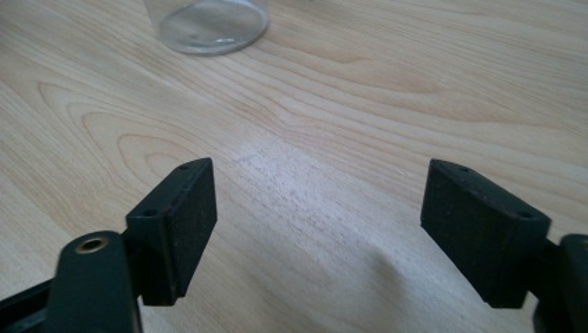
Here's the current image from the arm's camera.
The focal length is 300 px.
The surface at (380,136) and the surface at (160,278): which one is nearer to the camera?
The surface at (160,278)
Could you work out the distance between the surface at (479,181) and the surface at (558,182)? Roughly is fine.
10 cm
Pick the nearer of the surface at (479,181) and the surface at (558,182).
The surface at (479,181)
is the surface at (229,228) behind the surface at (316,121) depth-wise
No
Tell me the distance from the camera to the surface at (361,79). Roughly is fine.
18 cm
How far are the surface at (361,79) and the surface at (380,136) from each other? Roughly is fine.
4 cm
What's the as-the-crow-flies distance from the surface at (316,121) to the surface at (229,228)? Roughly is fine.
7 cm
